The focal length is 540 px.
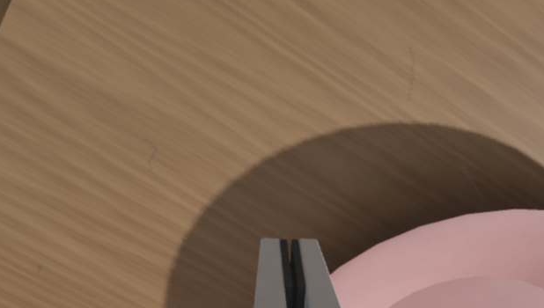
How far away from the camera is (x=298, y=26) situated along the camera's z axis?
0.494 ft

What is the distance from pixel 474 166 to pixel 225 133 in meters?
0.08

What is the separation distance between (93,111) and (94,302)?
71mm

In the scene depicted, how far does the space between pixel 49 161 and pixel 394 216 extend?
0.11 meters

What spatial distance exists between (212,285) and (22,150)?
76 millimetres

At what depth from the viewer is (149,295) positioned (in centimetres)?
18.5

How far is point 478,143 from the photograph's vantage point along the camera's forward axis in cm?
16.5

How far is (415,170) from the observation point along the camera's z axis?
168 millimetres

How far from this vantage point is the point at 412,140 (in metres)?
0.16

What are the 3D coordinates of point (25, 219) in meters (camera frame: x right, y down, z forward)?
(-0.081, 0.022, 0.172)

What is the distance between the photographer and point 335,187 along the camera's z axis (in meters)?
0.17

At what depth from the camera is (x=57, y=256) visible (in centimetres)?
17.8

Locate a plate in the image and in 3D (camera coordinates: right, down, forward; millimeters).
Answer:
(483, 296), at (71, 48, 182)

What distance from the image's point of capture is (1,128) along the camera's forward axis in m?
0.16

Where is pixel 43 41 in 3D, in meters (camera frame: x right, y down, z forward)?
(-0.065, -0.032, 0.150)
